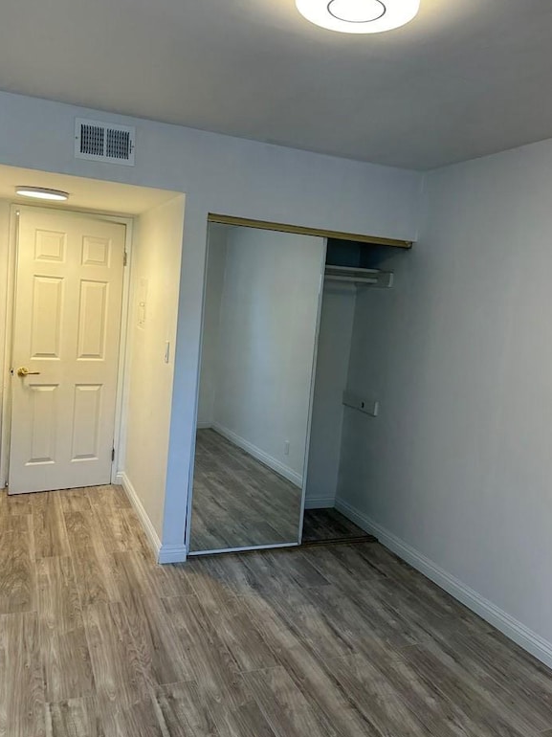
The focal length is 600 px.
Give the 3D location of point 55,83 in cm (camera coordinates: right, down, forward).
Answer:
(-97, -126, 265)

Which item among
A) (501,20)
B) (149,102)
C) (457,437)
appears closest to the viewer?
(501,20)

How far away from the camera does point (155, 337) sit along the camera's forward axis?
3.80 m

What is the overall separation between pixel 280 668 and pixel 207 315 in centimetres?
188

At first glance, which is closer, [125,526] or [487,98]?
[487,98]

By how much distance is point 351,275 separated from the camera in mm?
4222

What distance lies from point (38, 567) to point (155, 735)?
4.87 ft

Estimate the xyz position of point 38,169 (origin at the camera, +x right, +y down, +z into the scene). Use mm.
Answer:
(-1168, -978, 2943)

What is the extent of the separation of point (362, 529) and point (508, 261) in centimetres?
213

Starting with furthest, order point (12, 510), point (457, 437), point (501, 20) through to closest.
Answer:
point (12, 510) → point (457, 437) → point (501, 20)

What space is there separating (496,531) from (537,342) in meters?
1.01

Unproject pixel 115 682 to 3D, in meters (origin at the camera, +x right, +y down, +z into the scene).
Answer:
(-0.65, 1.26, 2.40)

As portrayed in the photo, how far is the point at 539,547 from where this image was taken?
2.86 meters

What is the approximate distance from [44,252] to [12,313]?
489 millimetres

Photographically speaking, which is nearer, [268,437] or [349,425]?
[268,437]

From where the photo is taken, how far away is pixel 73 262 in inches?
171

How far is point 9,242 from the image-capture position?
4236mm

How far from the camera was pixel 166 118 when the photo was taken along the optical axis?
9.97 ft

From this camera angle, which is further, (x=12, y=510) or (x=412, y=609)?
(x=12, y=510)

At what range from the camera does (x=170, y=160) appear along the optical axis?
319 centimetres

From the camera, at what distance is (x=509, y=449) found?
3055 mm

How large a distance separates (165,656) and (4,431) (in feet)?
8.08

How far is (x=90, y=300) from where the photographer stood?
14.6 feet
